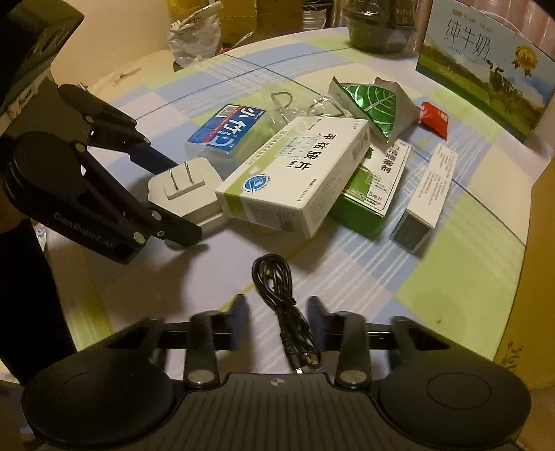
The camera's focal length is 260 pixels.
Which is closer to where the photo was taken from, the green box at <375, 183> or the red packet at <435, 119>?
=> The nearer one is the green box.
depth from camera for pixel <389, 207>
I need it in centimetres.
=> The depth is 21.1 centimetres.
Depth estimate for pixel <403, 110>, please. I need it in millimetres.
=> About 230 millimetres.
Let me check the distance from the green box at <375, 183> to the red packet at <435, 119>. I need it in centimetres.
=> I get 20.4 centimetres.
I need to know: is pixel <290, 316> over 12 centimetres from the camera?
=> yes
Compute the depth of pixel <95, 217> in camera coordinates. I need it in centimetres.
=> Pixel <95, 217> sits about 9.5 centimetres away.
